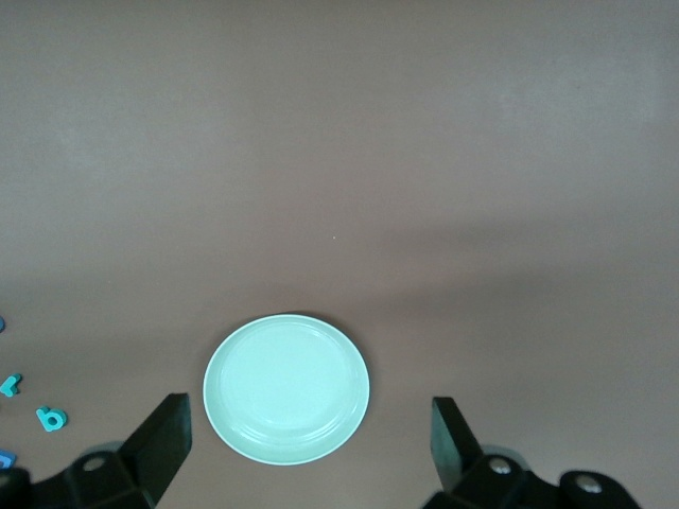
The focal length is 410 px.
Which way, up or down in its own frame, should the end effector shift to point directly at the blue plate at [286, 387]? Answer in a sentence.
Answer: Shift down.
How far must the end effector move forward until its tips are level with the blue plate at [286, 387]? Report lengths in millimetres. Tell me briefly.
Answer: Around 334 mm forward.
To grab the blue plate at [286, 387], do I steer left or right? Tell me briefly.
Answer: Left.
